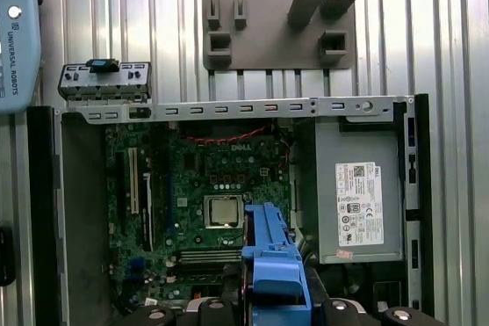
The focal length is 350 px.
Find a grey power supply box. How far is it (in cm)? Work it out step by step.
Location: (361, 200)
Edges: (346, 132), (353, 260)
Size in pixels = sqrt((353 - 346)^2 + (260 - 132)^2) = 128 px
Physical size: about 12.0 cm
Distance from the camera = focal length * physical size / size in pixels = 350 * 12.0 / 128 = 32.8 cm
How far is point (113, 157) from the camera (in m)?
0.459
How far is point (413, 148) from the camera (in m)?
0.314
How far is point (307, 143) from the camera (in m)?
0.368
